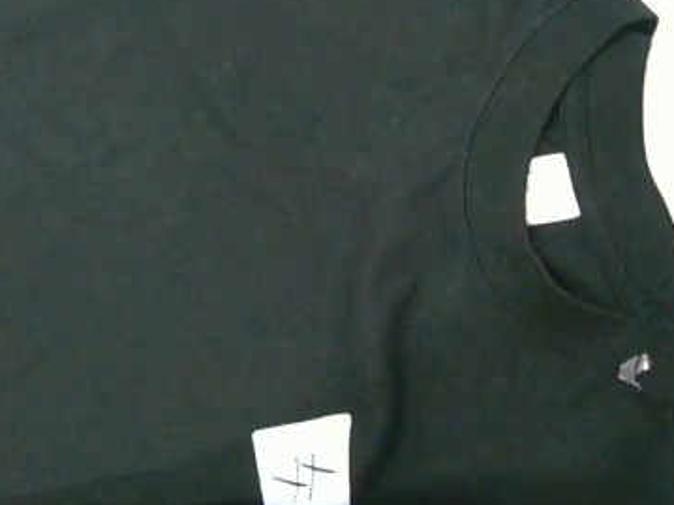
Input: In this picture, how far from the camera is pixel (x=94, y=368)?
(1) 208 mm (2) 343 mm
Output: (2) 343 mm
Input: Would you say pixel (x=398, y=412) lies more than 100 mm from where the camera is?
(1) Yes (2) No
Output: (1) Yes
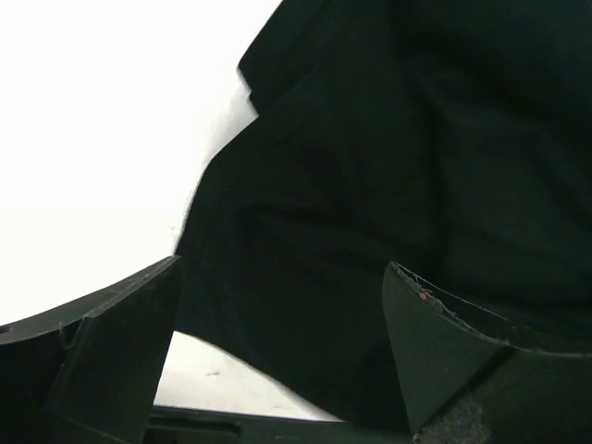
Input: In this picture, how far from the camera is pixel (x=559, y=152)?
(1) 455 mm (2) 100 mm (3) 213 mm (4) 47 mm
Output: (3) 213 mm
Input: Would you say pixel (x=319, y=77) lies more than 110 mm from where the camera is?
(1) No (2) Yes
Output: (2) Yes
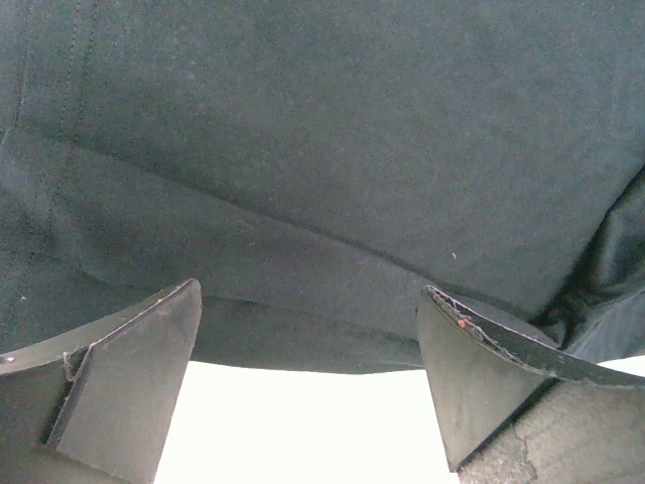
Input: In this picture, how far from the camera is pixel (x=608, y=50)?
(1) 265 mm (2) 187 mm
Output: (1) 265 mm
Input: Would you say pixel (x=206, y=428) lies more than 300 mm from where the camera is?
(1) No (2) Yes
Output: (1) No
